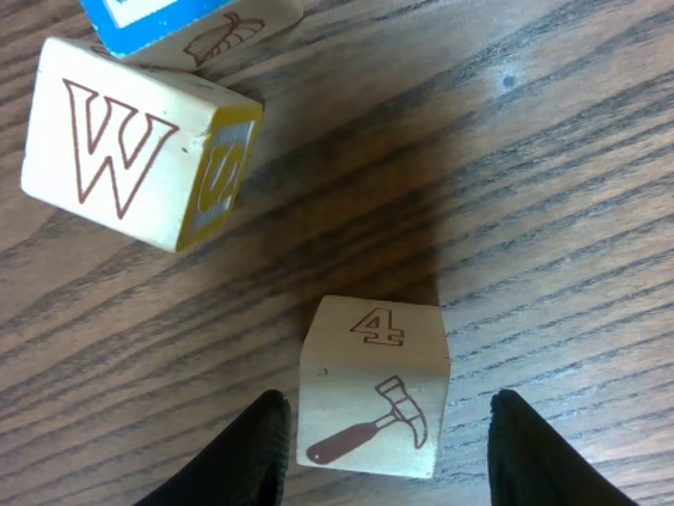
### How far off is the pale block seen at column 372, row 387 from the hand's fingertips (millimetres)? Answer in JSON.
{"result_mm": 9}

